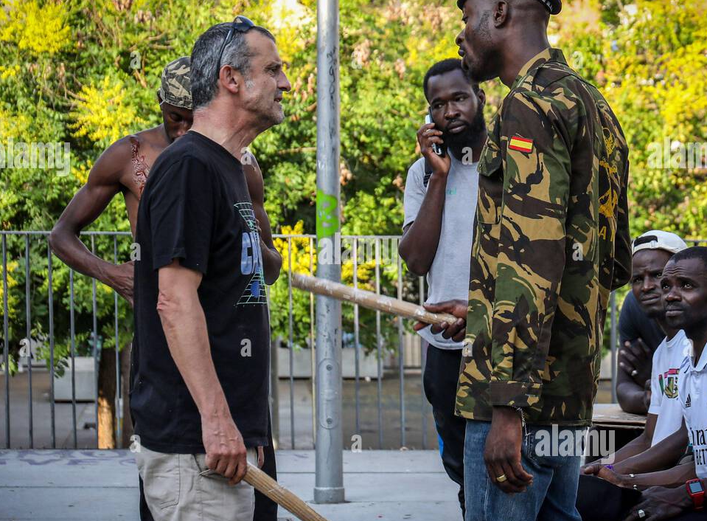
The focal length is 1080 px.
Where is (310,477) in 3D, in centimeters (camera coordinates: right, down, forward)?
(-27, 136, 675)

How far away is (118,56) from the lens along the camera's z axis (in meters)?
11.1

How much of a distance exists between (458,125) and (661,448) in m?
1.59

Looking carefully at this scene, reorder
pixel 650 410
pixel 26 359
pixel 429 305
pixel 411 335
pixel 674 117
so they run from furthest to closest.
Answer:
pixel 411 335
pixel 674 117
pixel 26 359
pixel 650 410
pixel 429 305

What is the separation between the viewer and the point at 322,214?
19.7 ft

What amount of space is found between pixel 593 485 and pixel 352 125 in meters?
7.70

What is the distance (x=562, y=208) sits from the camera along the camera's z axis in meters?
2.71

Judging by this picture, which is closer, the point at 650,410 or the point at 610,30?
the point at 650,410

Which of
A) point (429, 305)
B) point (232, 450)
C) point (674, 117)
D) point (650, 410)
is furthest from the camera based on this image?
point (674, 117)

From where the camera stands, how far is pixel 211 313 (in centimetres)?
286

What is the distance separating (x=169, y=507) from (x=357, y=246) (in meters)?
5.81

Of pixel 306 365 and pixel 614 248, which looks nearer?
pixel 614 248

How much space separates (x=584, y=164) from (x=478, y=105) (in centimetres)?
116

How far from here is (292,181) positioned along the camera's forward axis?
10666 millimetres

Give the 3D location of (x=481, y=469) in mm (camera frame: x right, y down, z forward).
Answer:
(330, 540, 2783)

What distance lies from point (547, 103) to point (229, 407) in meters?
1.15

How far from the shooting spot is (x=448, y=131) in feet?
12.8

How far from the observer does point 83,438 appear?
14.0 metres

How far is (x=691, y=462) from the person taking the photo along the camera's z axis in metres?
4.12

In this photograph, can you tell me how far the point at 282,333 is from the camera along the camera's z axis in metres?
10.4

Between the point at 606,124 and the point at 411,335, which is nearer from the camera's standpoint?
the point at 606,124

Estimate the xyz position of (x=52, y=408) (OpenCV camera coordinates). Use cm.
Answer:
(-222, 109, 797)

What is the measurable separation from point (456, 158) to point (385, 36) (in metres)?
8.30
